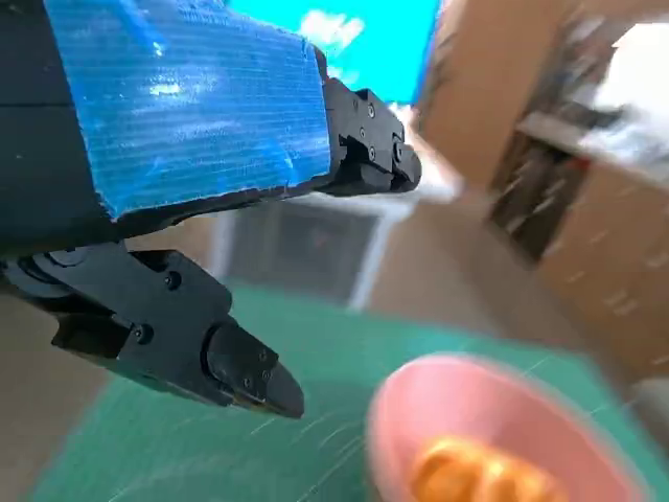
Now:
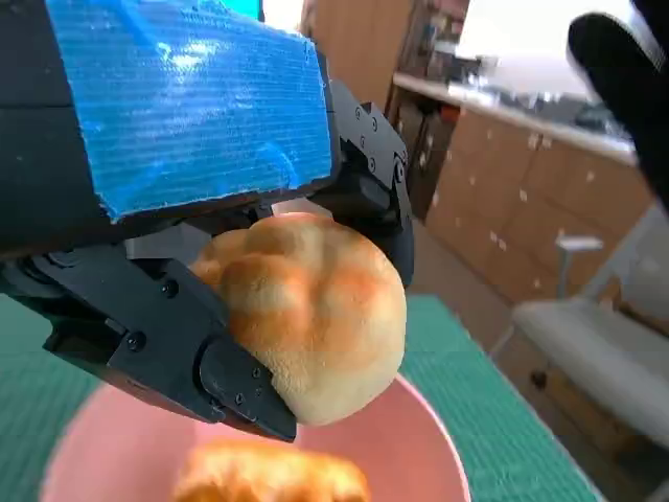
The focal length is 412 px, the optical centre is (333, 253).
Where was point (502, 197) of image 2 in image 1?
[628, 260]
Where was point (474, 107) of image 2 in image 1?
[606, 162]
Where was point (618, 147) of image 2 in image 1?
out of view
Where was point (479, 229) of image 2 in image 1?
[596, 290]
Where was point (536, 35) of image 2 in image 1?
out of view
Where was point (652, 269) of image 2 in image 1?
out of view
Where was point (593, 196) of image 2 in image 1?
out of view
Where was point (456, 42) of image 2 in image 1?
[593, 92]
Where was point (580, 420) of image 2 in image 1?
out of view
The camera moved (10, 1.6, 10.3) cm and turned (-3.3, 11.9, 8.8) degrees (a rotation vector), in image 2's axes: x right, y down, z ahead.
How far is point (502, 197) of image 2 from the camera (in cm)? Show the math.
Match in image 1: (628, 260)
Lens distortion: small
With the camera's turn undone = (628, 260) rotated by (3.3, -11.9, -8.8) degrees = (511, 203)
Parallax in x = 511 - 502 = 9 px, too small to triangulate
Depth ≈ 199.9 cm
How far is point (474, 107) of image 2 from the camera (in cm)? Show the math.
Match in image 1: (606, 162)
Lens distortion: small
With the camera's turn undone = (606, 162) rotated by (3.3, -11.9, -8.8) degrees = (483, 116)
Parallax in x = 483 - 474 = 9 px, too small to triangulate
Depth ≈ 219.0 cm
